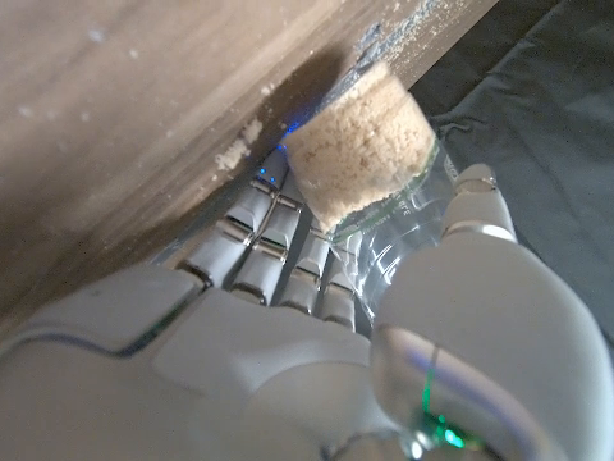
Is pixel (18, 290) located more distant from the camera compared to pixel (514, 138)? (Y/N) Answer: N
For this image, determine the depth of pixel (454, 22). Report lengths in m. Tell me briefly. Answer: Around 0.298 m.
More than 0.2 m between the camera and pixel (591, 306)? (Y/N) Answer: Y
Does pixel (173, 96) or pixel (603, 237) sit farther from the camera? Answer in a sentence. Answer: That's pixel (603, 237).
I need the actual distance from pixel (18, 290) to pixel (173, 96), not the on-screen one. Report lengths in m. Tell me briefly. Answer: Roughly 0.071 m in a straight line.
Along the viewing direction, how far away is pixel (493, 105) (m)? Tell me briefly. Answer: 0.464 m, roughly.
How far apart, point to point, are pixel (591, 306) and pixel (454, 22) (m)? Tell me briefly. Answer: About 0.502 m, straight-line.
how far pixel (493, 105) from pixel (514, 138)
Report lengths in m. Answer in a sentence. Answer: It's about 0.064 m.
